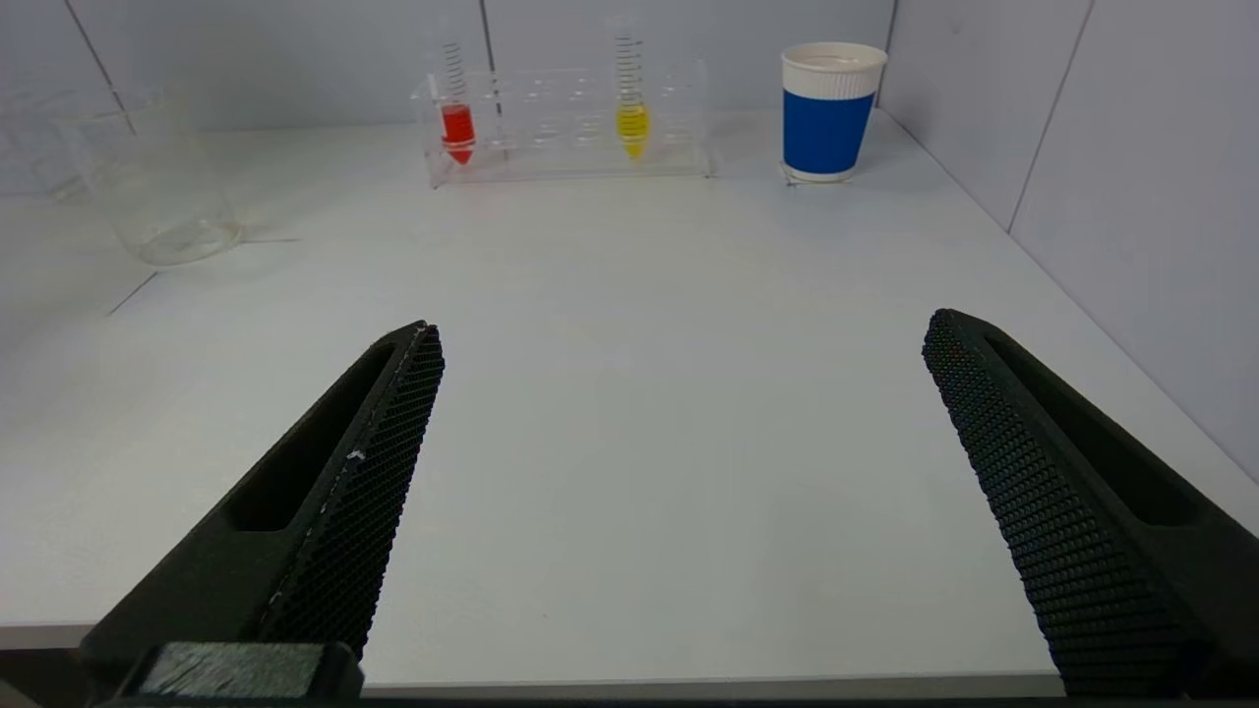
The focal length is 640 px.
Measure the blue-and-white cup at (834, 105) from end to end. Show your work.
True span ≈ 11.1 cm
Edges: (834, 42), (834, 180)
Apparent span = 180 - 42 = 138 px
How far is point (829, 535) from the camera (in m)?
0.253
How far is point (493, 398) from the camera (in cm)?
32.7
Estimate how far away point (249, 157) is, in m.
0.619
